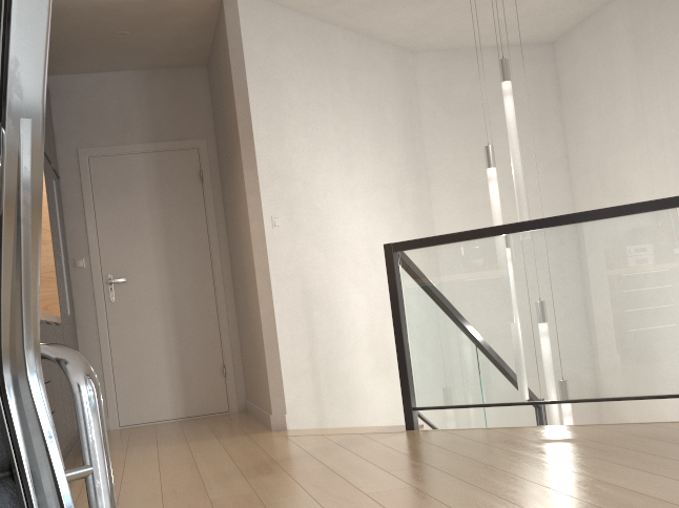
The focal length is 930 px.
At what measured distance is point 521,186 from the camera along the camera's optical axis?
5.70 metres

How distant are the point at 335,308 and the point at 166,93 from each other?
2298 millimetres

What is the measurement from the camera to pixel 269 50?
597 cm

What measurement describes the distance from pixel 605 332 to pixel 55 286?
10.9 ft

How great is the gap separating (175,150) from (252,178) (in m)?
1.69

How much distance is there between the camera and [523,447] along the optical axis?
3948 millimetres

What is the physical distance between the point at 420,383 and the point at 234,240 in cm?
228

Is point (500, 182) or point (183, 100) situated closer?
point (183, 100)

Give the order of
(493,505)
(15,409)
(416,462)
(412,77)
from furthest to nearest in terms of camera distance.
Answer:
(412,77) → (416,462) → (493,505) → (15,409)

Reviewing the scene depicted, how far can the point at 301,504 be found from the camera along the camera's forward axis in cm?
329

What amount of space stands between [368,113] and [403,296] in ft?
7.57

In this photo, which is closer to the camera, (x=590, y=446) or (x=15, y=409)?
(x=15, y=409)

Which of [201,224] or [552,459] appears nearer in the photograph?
[552,459]

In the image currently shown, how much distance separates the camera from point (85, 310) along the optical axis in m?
6.95

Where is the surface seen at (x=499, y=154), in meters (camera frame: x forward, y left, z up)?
(7.73, -1.32, 0.81)

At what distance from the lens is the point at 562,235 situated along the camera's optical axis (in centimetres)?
448

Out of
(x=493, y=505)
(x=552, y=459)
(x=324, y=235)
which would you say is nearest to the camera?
(x=493, y=505)

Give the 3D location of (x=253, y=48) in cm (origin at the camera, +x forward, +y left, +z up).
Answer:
(583, 53, 127)

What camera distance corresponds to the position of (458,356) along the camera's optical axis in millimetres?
4780

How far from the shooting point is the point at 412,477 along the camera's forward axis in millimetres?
3568

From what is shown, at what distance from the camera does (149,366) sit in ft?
23.0

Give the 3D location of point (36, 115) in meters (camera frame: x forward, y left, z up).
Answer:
(0.72, 0.23, 0.11)

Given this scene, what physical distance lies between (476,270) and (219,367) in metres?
2.99
